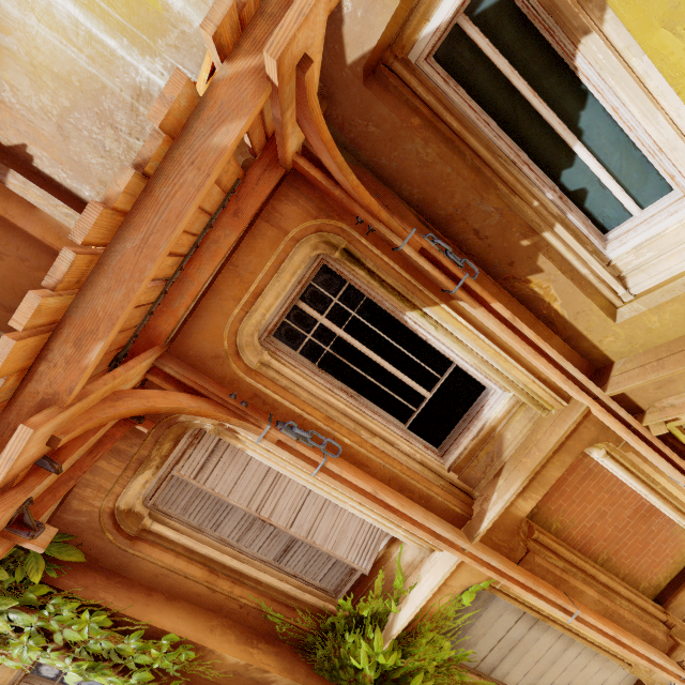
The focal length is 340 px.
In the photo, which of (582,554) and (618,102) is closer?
(618,102)

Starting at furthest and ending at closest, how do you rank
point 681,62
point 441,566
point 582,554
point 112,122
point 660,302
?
point 582,554 → point 441,566 → point 112,122 → point 660,302 → point 681,62

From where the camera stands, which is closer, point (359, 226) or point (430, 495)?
point (359, 226)

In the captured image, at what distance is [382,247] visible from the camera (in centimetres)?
324

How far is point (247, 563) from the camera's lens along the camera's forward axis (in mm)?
4074

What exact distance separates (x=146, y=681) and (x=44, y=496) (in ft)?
8.91

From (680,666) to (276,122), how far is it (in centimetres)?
850

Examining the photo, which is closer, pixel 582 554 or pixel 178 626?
pixel 178 626

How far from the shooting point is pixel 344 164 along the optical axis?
2.41 m

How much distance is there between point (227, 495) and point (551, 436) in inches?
142

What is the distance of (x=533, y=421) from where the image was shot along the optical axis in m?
4.07

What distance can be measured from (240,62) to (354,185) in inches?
48.1

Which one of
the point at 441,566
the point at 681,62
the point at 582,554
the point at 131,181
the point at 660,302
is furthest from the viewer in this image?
the point at 582,554

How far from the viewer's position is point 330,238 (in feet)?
10.6

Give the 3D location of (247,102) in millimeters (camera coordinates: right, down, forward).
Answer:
(-419, -1064, 1517)

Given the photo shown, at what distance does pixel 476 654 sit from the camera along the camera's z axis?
486 cm

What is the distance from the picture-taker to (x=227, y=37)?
1.39m

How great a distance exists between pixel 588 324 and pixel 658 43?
2.24 m

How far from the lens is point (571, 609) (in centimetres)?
424

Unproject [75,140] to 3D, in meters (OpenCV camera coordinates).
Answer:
(-2.89, -2.19, 3.71)

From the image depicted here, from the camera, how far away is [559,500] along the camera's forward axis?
4711 millimetres

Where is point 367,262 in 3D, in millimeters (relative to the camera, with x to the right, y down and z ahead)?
(246, -780, 3350)

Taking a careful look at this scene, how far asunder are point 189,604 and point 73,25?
5.72 meters
